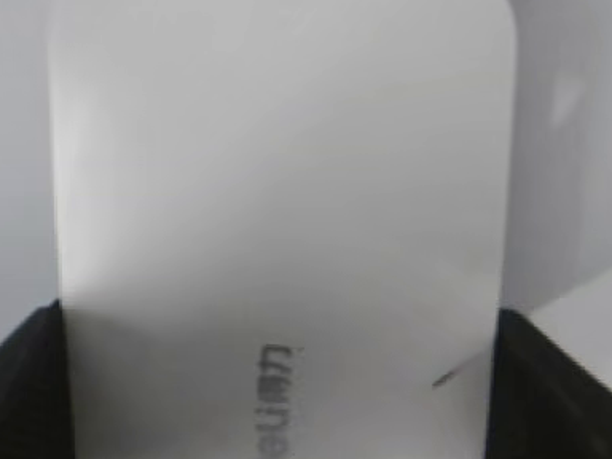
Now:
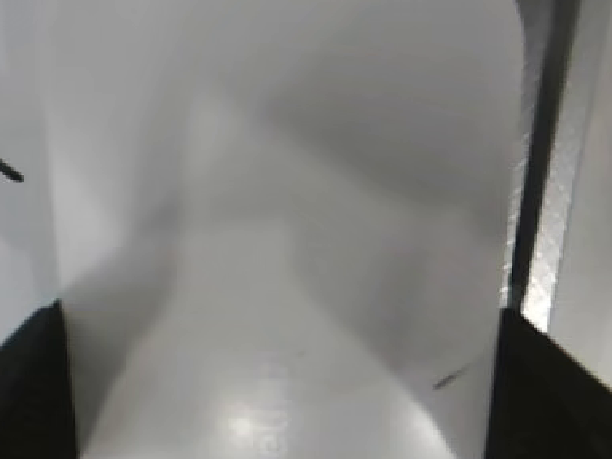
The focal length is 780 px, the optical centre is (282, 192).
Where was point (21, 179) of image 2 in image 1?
out of view
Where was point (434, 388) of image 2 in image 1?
moved
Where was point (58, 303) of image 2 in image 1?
on the gripper
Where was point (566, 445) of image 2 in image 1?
on the gripper
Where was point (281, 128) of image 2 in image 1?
out of view
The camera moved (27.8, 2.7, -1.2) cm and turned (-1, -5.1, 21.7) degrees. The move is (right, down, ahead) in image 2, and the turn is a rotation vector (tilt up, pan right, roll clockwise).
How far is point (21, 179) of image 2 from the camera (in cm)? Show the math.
In image 1: out of view, so can't triangulate
Depth by eye ≈ 13.8 cm
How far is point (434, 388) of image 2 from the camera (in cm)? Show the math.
In image 1: it moved, so can't triangulate
Depth by eye ≈ 11.1 cm
